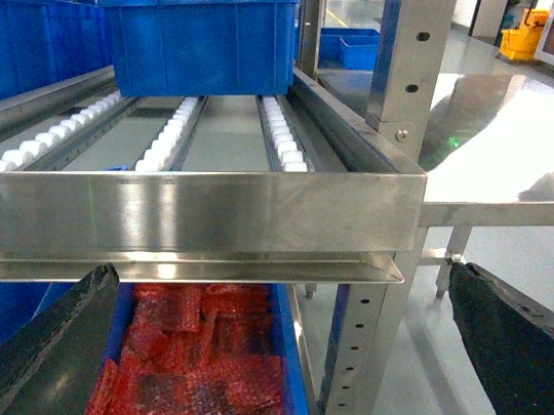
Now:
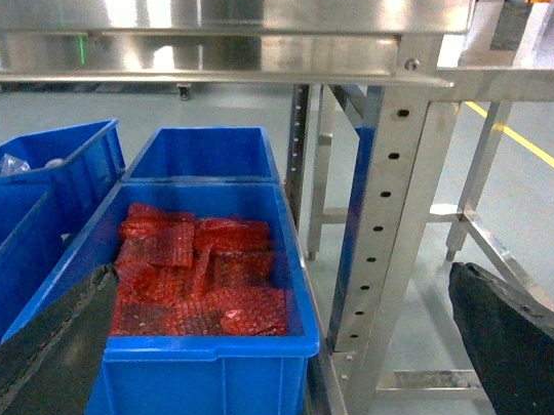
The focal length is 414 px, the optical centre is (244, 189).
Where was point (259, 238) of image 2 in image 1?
[258, 300]
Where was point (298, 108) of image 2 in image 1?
hidden
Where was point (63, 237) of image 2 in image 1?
hidden
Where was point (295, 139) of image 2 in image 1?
hidden
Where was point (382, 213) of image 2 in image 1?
[362, 315]
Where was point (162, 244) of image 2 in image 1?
[172, 308]
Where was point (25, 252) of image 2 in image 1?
hidden
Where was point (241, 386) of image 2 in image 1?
out of view
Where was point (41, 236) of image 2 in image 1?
hidden
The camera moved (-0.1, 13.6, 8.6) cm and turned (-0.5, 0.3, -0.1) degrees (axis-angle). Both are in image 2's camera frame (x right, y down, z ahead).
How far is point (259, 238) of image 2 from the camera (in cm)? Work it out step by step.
Match in image 1: (258, 300)
Lens distortion: small
Corrected for the turn = (258, 300) rotated by (0.5, -0.3, 0.1) degrees = (256, 296)
Shift in y = 296 − 238 = 58 px
Pixels from centre = 296 − 189 = 107 px
Depth = (focal length × move down − pixels from centre × move ahead) ÷ shift = (414 × 13.6 − 107 × 8.6) ÷ 58 = (5630.4 − 920.2) ÷ 58 = 4710.2 ÷ 58 = 81.2 cm
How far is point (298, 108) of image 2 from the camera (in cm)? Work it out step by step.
Match in image 1: hidden, so can't triangulate
Depth ≈ 109.8 cm
